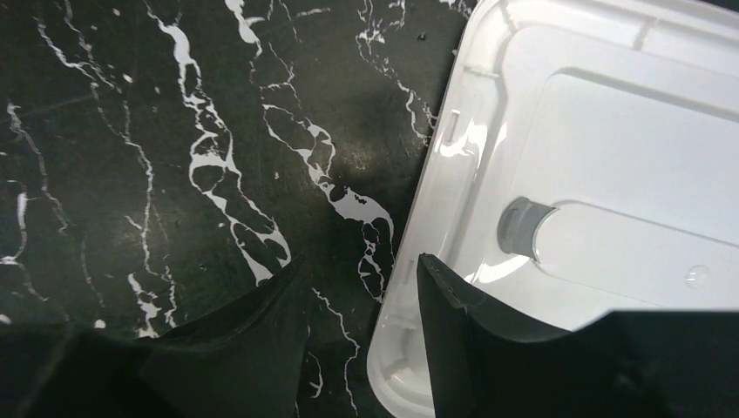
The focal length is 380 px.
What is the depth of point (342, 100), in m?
0.181
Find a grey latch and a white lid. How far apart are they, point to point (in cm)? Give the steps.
Grey latch: at (525, 213), depth ~ 18.3 cm
White lid: at (588, 121), depth ~ 17.4 cm
Gap across the image ~ 5.0 cm
Depth gap = 18.3 - 17.4 = 0.9 cm
Total distance = sqrt(gap across the image**2 + depth gap**2) = sqrt(5.0**2 + 0.9**2) = 5.1 cm
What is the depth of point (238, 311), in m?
0.088
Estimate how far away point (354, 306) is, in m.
0.199
